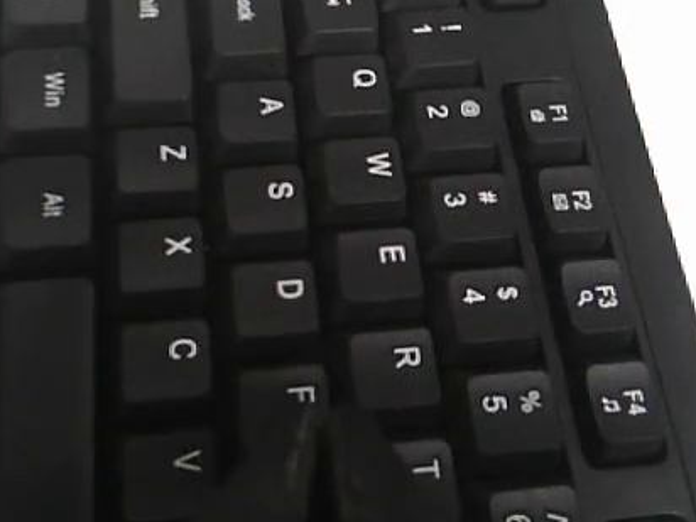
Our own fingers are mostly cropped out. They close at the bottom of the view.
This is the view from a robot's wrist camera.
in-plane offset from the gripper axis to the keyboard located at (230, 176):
0.6 in to the left and 1.5 in up
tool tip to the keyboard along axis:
1.8 in
